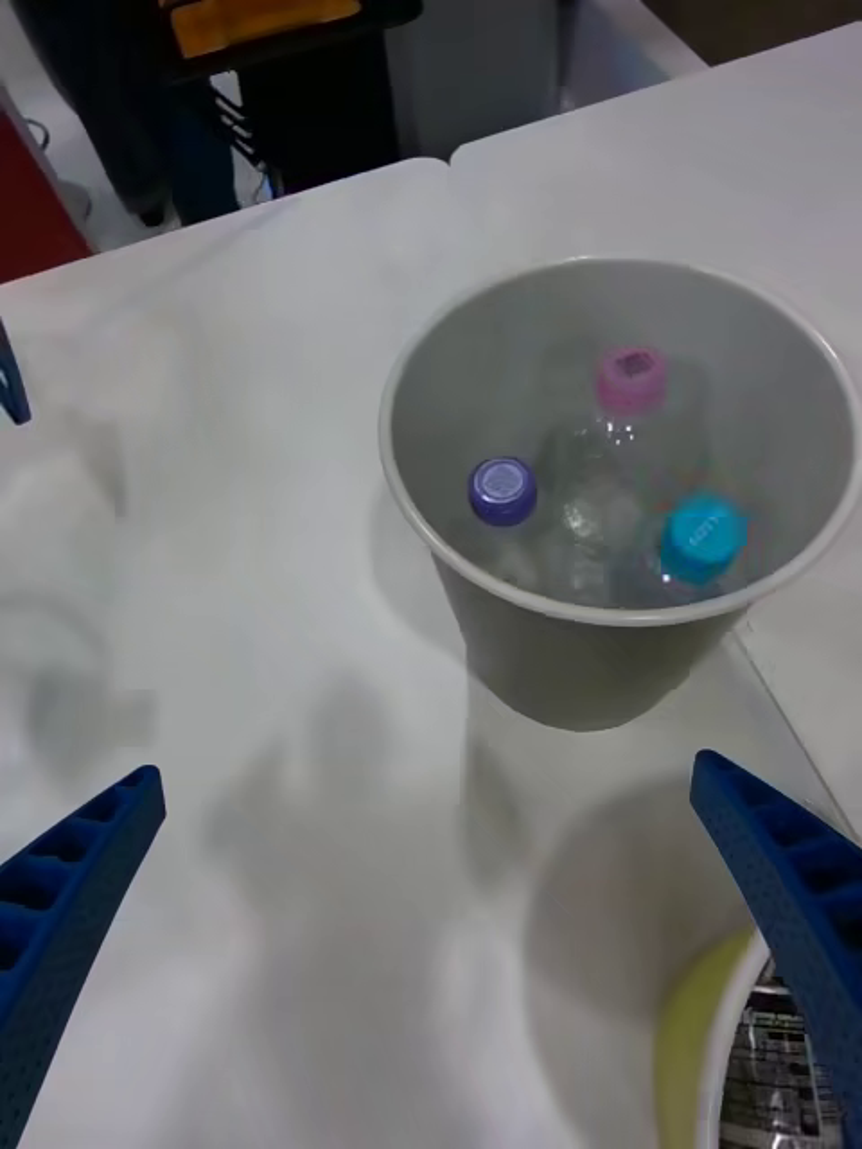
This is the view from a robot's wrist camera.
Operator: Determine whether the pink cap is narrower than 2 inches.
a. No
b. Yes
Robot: b
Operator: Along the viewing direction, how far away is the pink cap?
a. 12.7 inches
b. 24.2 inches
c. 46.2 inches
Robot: a
